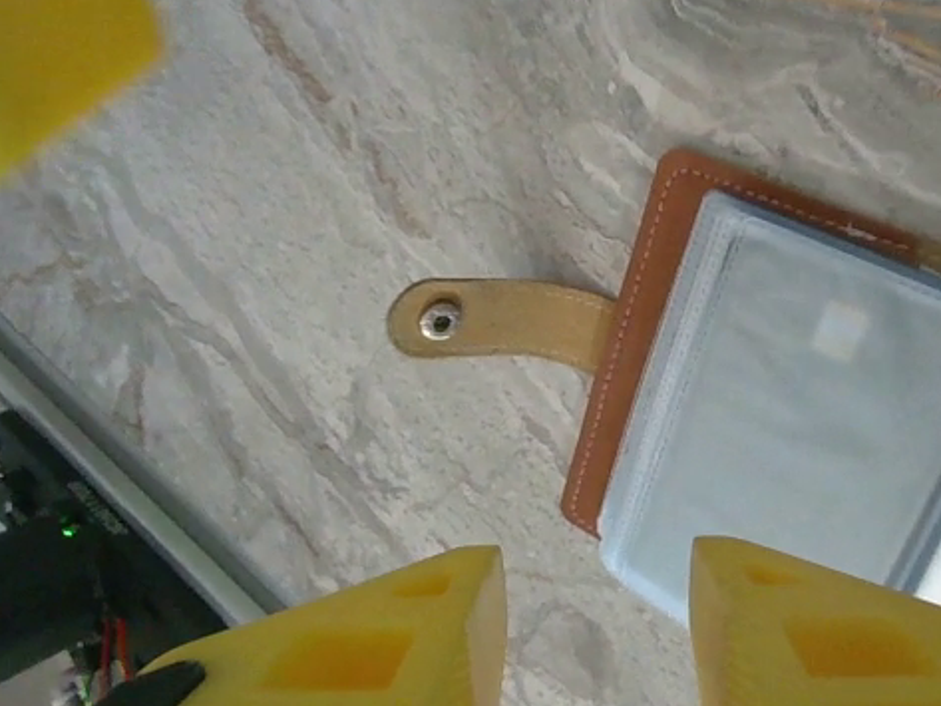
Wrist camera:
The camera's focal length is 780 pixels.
[request] Need to know: does aligning with the grey plastic card at column 822, row 384 require a leftward move of the jaws? True or false?
[reply] False.
